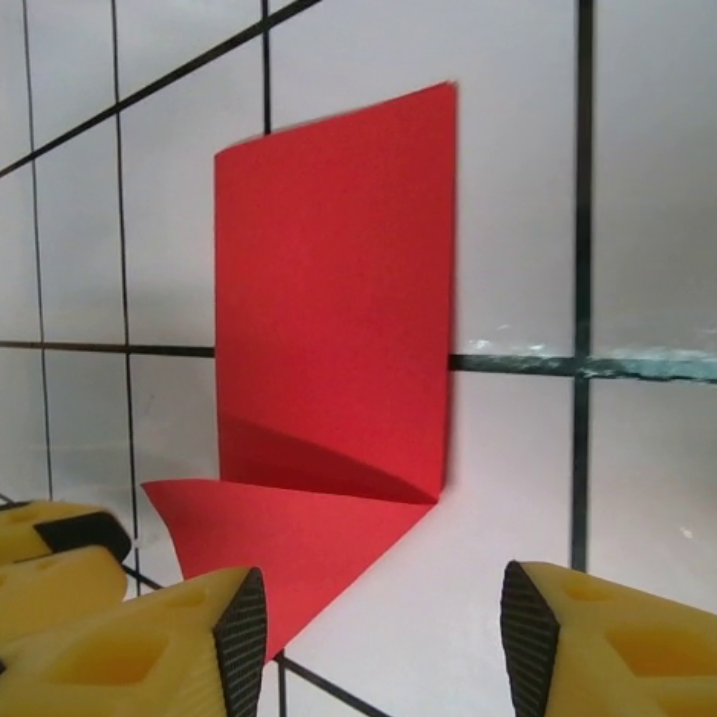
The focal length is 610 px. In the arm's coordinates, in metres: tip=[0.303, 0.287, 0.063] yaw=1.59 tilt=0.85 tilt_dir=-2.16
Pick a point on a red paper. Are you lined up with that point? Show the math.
Red paper: pixel (335, 207)
Going straight down, the gripper lands at: (545, 527)
Offset right in the image ≈ -0.058 m
Offset up in the image ≈ 0.079 m
Image right, in the arm's axes = (cos(yaw), sin(yaw)) = (cos(1.59), sin(1.59)) = (-0.019, 1.000)
Image up, in the arm's axes = (-sin(yaw), cos(yaw)) = (-1.000, -0.019)
Move = offset right × image right + offset up × image up = -0.058 × (-0.019, 1.000) + 0.079 × (-1.000, -0.019) = (-0.078, -0.060) m
Goal = tip + move = (0.303, 0.287) + (-0.078, -0.060) = (0.225, 0.227) m
Distance to move = √((-0.078)² + (-0.060)²) = 0.098 m
Lined up (within 0.02 m)? 0.098 ≥ 0.02, so no
